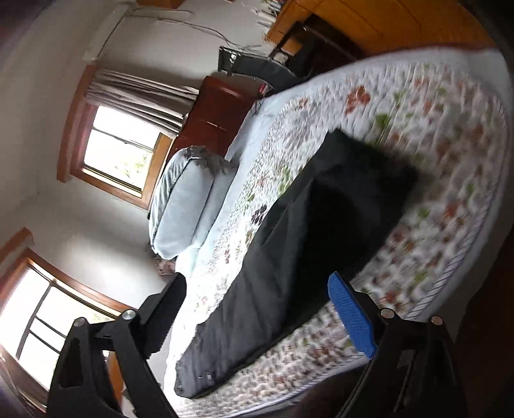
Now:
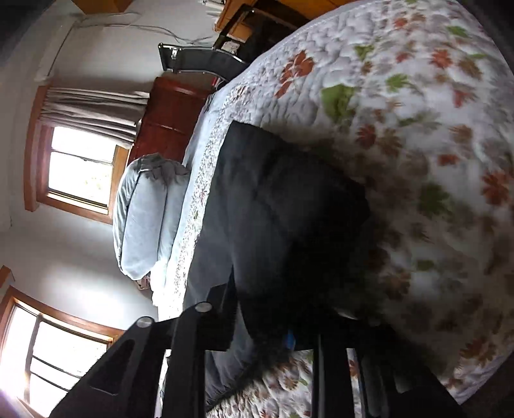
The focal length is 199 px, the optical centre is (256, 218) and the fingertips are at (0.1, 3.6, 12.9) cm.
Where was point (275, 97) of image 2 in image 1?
[344, 114]
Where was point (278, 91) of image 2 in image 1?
[346, 110]
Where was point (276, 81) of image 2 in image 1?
[343, 102]
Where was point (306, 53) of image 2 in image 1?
[364, 88]
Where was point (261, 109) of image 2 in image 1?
[333, 120]
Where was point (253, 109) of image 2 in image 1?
[325, 119]
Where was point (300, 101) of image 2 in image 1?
[362, 119]
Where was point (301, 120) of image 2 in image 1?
[362, 129]
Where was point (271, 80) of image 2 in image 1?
[338, 101]
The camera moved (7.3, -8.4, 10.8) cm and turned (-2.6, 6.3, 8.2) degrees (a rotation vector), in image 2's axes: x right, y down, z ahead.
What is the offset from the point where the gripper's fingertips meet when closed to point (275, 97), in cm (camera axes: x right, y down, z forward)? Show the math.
Same point in image 1: (344, 114)
Lens distortion: too large to triangulate
Depth by eye ≈ 18.7 cm
Right of the camera ≈ 2.1 cm
Down from the camera ≈ -13.1 cm
From the fingertips = (right, down, depth) − fingertips = (2.1, -13.1, 18.7) − (0.1, 3.6, 12.9) = (2.0, -16.7, 5.8) cm
Between the fingers? no
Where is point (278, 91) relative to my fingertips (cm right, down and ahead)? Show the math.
Same point in image 1: (346, 110)
Lens distortion: too large to triangulate
Depth by eye ≈ 18.6 cm
Right of the camera ≈ 2.4 cm
Down from the camera ≈ -14.0 cm
From the fingertips = (right, down, depth) − fingertips = (2.4, -14.0, 18.6) − (0.1, 3.6, 12.9) = (2.3, -17.6, 5.7) cm
Between the fingers? no
